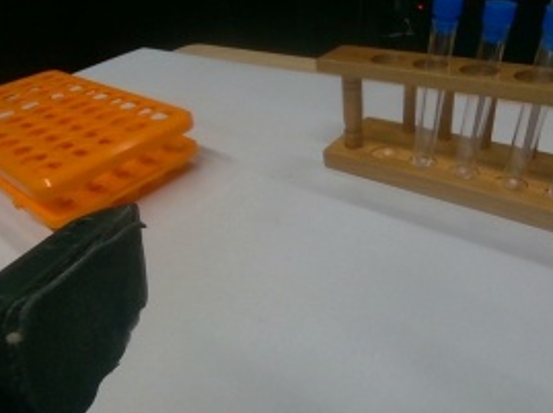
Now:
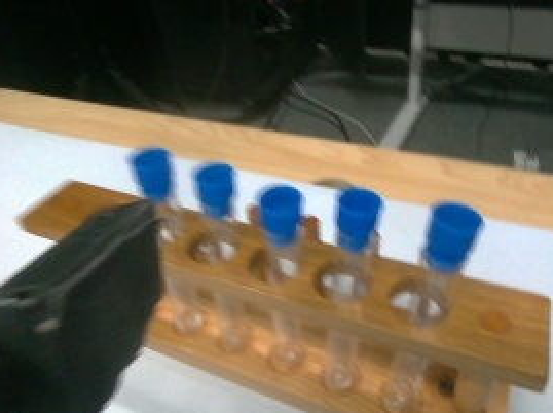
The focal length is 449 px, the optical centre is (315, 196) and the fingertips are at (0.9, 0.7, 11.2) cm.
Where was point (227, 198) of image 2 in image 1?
[507, 20]
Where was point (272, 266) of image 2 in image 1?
[536, 75]
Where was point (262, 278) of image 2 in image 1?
[529, 80]
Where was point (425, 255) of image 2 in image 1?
out of view
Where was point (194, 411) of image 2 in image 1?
[431, 216]
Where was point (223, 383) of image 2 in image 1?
[450, 204]
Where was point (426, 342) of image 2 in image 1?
out of view
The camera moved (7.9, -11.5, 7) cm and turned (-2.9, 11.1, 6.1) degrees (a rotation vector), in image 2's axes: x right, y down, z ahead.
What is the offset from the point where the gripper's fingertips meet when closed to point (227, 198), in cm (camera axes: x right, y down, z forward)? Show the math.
Same point in image 1: (507, 20)
Lens distortion: small
With the camera's turn undone = (507, 20) rotated by (2.9, -11.1, -6.1) degrees = (394, -10)
Disparity in y = -10 - 198 = -208 px
Pixels from centre = -10 - 196 = -206 px
Depth = (focal length × move down - pixels from centre × move ahead) / disparity = (449 × (-11.5) - (-206) × 7) / (-208) = (-5163.5 - (-1442)) / (-208) = -3721.5 / (-208) = 17.9 cm
Right of the camera = (x - centre x) × depth / focal length = (227 - 315) × 17.9 / 449 = -3.5 cm
Down from the camera = (y - centre y) × depth / focal length = (198 - 196) × 17.9 / 449 = 0.1 cm
From the fingertips = (right, down, depth) - fingertips = (-3.5, 0.1, 17.9) - (0.9, 0.7, 11.2) = (-4.4, -0.6, 6.7) cm
Between the fingers? no
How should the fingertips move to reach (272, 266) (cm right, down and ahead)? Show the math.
Same point in image 1: (536, 75)
Lens distortion: small
With the camera's turn undone = (536, 75) rotated by (2.9, -11.1, -6.1) degrees = (425, 42)
Disparity in y = 42 - 266 = -224 px
Pixels from centre = 42 - 196 = -154 px
Depth = (focal length × move down - pixels from centre × move ahead) / disparity = (449 × (-11.5) - (-154) × 7) / (-224) = (-5163.5 - (-1078)) / (-224) = -4085.5 / (-224) = 18.2 cm
Right of the camera = (x - centre x) × depth / focal length = (272 - 315) × 18.2 / 449 = -1.7 cm
Down from the camera = (y - centre y) × depth / focal length = (266 - 196) × 18.2 / 449 = 2.8 cm
From the fingertips = (right, down, depth) - fingertips = (-1.7, 2.8, 18.2) - (0.9, 0.7, 11.2) = (-2.6, 2.1, 7.0) cm
Between the fingers? no
